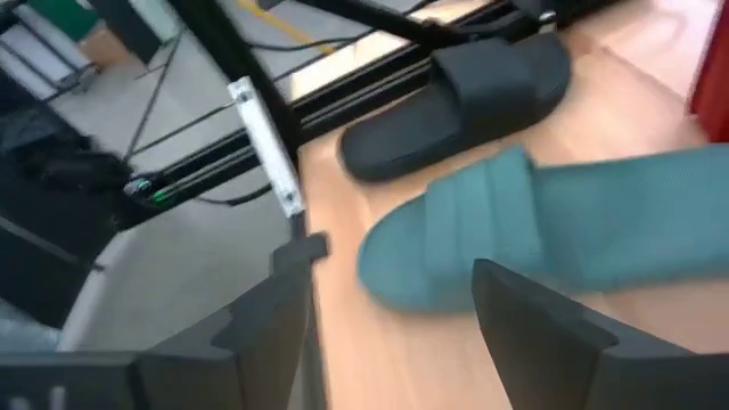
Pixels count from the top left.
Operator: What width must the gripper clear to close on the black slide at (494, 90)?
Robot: 3.9 inches
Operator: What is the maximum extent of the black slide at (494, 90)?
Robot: 9.2 inches
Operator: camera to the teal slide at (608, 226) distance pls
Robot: 8.8 inches
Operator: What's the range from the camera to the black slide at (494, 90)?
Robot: 12.3 inches
